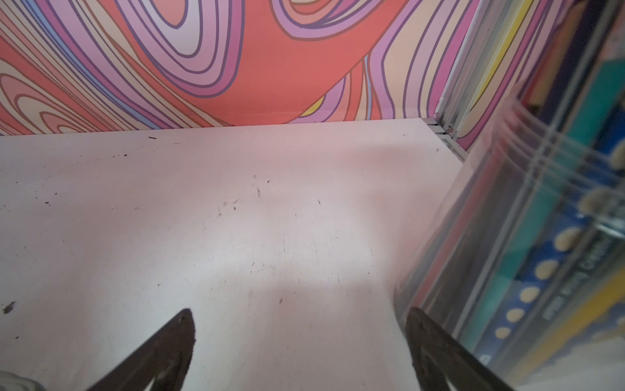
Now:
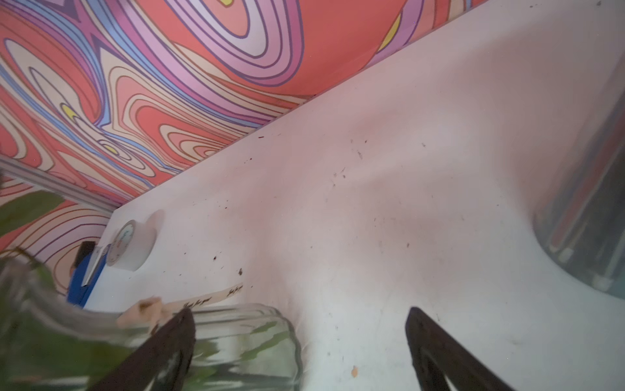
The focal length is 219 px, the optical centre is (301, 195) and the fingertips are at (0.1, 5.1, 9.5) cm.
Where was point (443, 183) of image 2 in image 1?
[328, 241]
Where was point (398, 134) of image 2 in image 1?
[299, 185]
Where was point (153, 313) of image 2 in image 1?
out of view
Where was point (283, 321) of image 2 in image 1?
out of view
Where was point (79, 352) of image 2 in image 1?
out of view
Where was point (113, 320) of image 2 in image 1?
out of view
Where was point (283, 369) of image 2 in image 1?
out of view
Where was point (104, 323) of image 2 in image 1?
out of view
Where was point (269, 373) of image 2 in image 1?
out of view
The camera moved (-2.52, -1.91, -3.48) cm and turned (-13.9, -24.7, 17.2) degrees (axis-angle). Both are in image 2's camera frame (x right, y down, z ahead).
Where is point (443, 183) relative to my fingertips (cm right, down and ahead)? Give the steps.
Match in image 1: (328, 241)
Lens distortion: small, but non-square pixels can throw off triangulation
Estimated depth ≈ 22.5 cm
Right of the camera = (x − centre x) × depth / focal length = (443 − 301) × 22.5 / 219 = 14.6 cm
Down from the camera = (y − centre y) × depth / focal length = (183 − 195) × 22.5 / 219 = -1.2 cm
Offset = (right, down, depth) − fingertips = (14.6, -1.2, 22.5) − (0.1, 5.1, 9.5) = (14.5, -6.3, 13.0) cm
Between the fingers? no
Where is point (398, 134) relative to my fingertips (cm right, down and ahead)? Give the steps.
Match in image 1: (299, 185)
Lens distortion: small, but non-square pixels can throw off triangulation
Estimated depth ≈ 28.2 cm
Right of the camera ≈ 12.5 cm
Down from the camera ≈ -7.3 cm
Offset = (right, down, depth) − fingertips = (12.5, -7.3, 28.2) − (0.1, 5.1, 9.5) = (12.4, -12.4, 18.7) cm
Between the fingers? no
